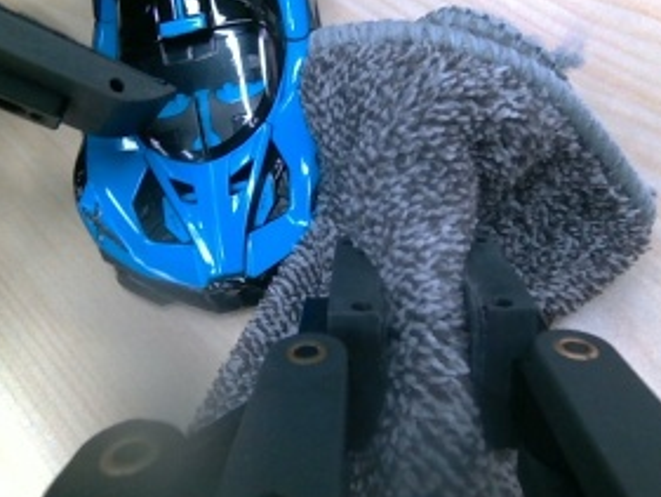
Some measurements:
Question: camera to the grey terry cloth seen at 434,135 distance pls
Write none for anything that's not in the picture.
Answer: Close to 8 centimetres.

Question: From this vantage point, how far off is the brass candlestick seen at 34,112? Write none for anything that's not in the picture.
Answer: none

